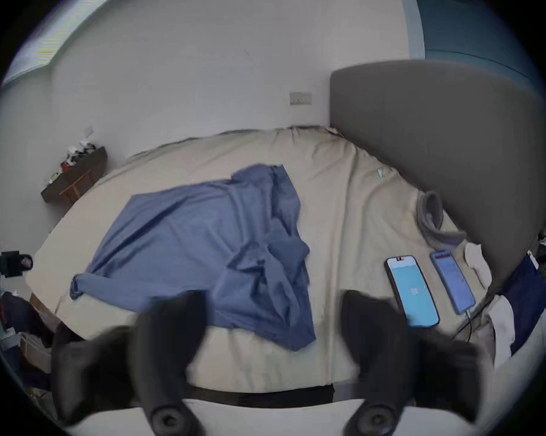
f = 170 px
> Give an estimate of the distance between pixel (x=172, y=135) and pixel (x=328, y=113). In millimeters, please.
Straight line: 1362 mm.
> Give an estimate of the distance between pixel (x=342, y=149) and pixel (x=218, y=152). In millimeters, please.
Straight line: 672 mm.
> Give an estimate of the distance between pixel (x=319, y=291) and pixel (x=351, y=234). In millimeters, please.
Straight line: 158 mm.
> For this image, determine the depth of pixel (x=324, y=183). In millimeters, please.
Its depth is about 536 mm.
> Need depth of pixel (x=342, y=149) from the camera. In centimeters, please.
81.5 cm or so.
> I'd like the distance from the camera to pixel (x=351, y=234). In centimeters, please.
Its depth is about 35.5 cm.
